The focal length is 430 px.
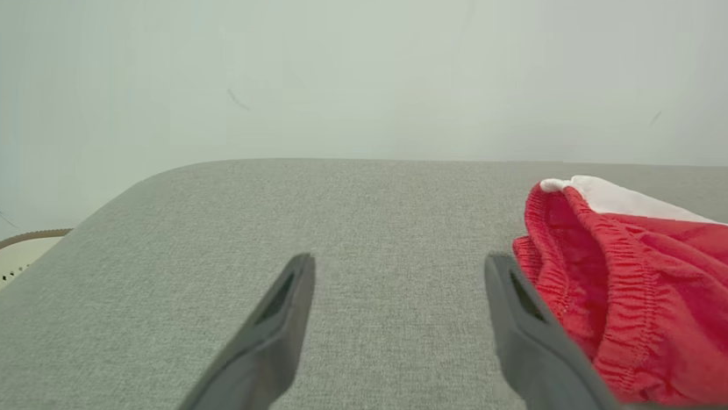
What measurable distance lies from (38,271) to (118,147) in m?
0.366

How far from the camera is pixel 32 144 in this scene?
0.644m

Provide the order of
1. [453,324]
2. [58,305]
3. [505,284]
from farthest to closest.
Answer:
1. [58,305]
2. [453,324]
3. [505,284]

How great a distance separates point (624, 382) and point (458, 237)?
5.42 inches

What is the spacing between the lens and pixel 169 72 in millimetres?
573

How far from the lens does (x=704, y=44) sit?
0.479 metres

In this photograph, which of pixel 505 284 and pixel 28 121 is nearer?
pixel 505 284

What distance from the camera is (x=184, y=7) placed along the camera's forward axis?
0.535m

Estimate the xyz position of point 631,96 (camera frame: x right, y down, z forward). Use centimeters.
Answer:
(33.4, -13.7, 51.7)

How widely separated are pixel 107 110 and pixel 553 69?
1.938 ft

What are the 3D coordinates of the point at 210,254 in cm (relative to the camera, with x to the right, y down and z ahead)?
(-10.2, 3.3, 28.6)

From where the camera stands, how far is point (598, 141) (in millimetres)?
546

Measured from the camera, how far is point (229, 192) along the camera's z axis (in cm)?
37.0

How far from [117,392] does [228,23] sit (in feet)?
1.513

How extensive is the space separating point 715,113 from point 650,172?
0.808 ft

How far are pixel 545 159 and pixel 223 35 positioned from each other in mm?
443

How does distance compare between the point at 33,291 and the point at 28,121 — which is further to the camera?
the point at 28,121

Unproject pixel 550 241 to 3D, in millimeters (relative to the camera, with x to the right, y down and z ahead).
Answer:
(94, 19, 211)

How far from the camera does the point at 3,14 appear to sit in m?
0.567

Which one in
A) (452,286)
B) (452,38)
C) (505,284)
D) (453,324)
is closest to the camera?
(505,284)

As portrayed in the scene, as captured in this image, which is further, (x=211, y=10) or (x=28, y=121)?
(x=28, y=121)

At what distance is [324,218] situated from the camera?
312 millimetres

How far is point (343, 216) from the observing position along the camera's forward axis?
1.023ft
